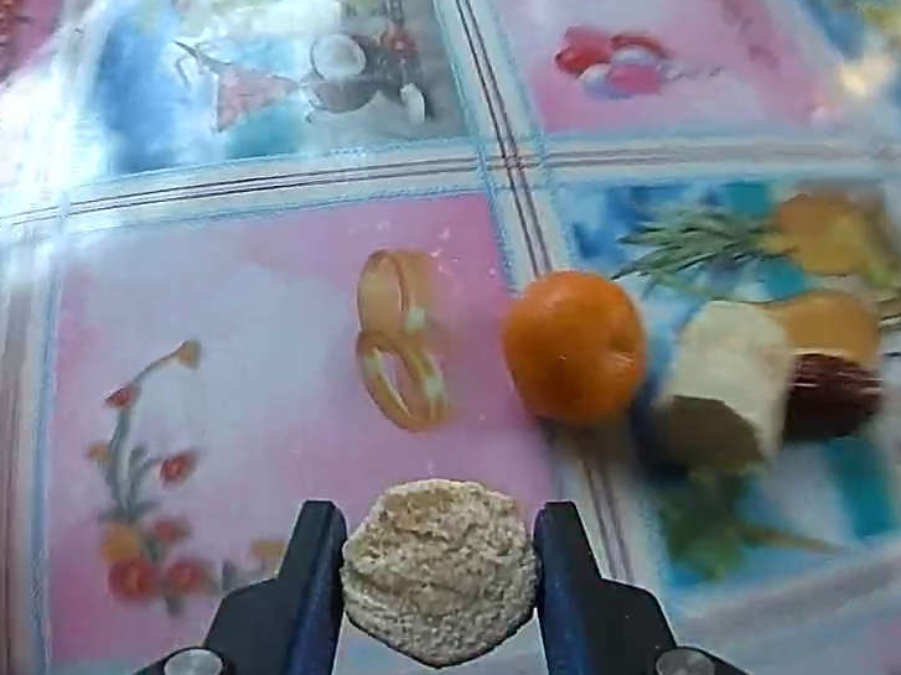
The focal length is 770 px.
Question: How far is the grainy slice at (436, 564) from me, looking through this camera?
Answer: About 106 millimeters

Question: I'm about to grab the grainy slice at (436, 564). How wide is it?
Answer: About 28 millimeters

